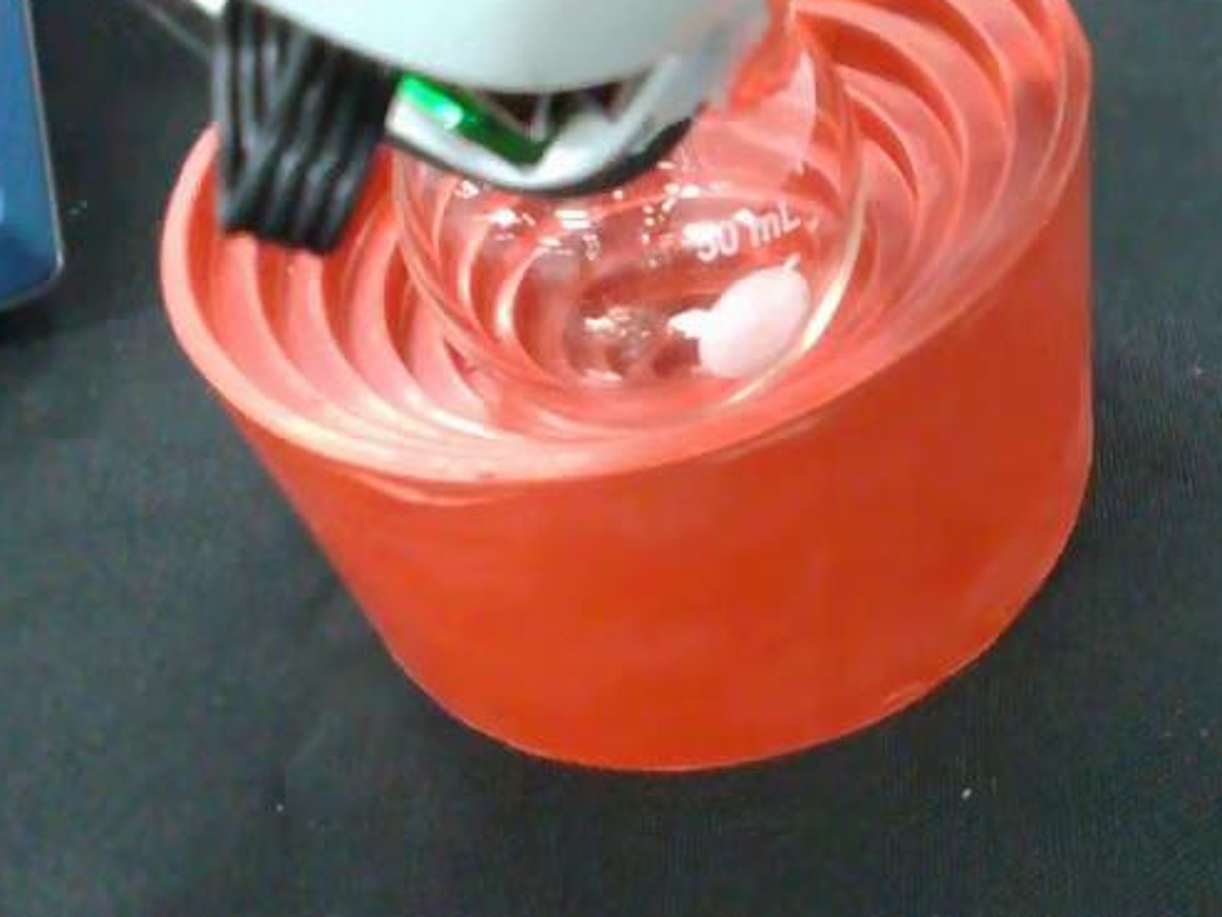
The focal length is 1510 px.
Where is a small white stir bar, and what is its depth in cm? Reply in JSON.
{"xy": [747, 333], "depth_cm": 15.0}
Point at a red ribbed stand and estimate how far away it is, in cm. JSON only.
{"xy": [722, 558], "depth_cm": 13.5}
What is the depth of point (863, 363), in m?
0.13
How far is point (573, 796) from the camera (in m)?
0.16
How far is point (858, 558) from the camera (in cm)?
14.1
